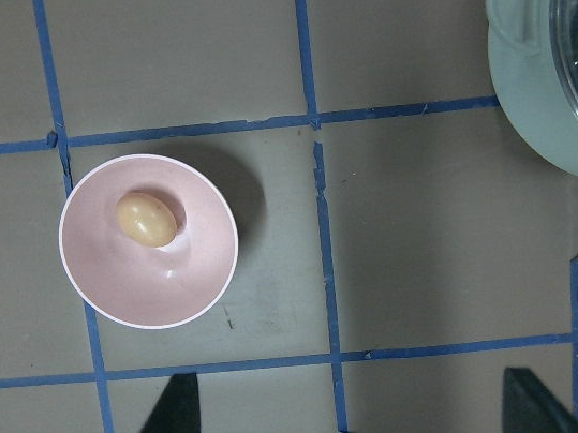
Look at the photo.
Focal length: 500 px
Which way, right or left, should you tell someone standing behind the camera and facing the same way to turn so the bowl at x=142, y=285 is straight ahead?
=> left
Would the bowl at x=142, y=285 be in the half of this photo touching the neighbouring image if the neighbour went on the left?
=> yes
